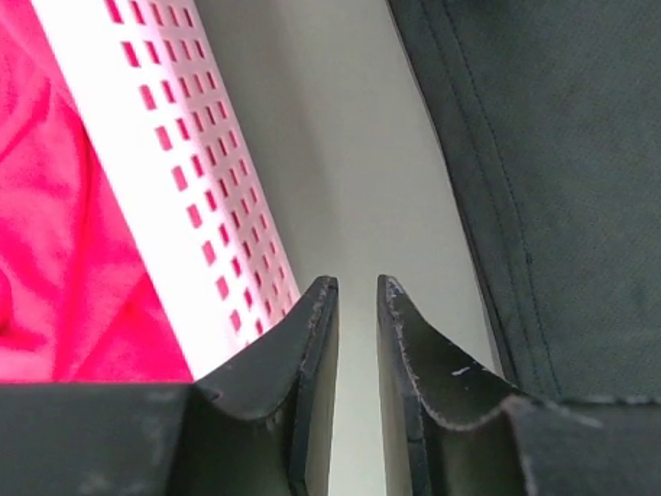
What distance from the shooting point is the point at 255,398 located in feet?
0.244

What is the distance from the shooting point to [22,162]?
216mm

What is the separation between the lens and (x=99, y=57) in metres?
0.112

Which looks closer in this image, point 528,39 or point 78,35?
point 78,35

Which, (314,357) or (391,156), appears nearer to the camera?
(314,357)

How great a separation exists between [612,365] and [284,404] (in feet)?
0.590

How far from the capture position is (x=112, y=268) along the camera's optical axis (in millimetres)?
225

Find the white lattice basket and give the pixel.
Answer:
(156, 116)

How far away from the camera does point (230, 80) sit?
21.2 centimetres

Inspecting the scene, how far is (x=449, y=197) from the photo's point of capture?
8.06 inches

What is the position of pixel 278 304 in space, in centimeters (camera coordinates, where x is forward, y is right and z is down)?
(20.0, -1.8, 2.0)

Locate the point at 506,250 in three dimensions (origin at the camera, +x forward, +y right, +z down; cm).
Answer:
(20.4, 6.4, 0.1)

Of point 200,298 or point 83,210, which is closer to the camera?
point 200,298

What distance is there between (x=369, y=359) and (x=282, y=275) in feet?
0.195

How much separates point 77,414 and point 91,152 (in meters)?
0.200

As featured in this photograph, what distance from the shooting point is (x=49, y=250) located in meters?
0.222

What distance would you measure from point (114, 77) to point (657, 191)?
165 millimetres

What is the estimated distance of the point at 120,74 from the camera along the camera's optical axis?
0.115 metres
